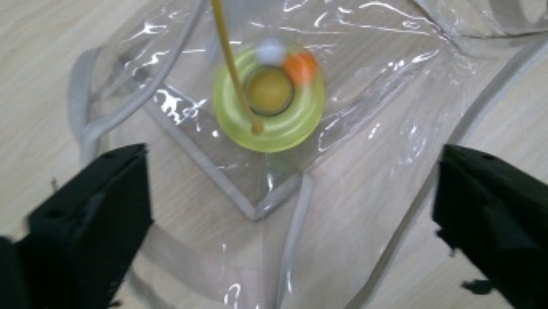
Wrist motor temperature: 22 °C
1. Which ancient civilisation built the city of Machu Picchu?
The Inca civilisation.
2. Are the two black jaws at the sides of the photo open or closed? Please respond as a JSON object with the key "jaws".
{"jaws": "open"}
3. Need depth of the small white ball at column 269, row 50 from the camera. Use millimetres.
263 millimetres.
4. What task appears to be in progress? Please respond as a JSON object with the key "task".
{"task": "handling a transparent plastic item around a round yellow-green object"}
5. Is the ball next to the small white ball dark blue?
No, it is orange.
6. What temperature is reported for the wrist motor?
The wrist motor temperature is reported as 22 °C.
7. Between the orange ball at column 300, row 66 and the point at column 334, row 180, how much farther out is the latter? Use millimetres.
55 millimetres.
